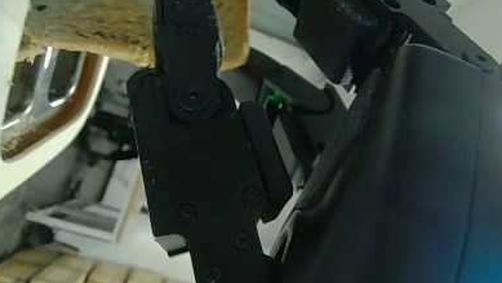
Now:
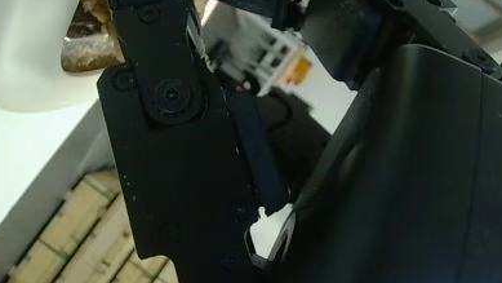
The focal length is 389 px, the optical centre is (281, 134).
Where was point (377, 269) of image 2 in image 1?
on the gripper
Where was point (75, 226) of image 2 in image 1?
out of view
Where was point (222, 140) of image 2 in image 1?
moved
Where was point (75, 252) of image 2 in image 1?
out of view
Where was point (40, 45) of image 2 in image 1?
out of view
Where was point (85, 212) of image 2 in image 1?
out of view
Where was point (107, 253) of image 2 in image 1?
out of view
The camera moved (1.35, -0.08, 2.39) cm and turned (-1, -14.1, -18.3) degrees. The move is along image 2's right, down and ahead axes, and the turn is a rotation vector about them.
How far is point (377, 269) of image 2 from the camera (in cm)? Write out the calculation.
Same point in image 1: it moves with the camera, so can't triangulate
Depth by eye ≈ 5.4 cm
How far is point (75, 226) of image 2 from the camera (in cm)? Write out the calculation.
Same point in image 1: out of view, so can't triangulate
Depth by eye ≈ 282.8 cm
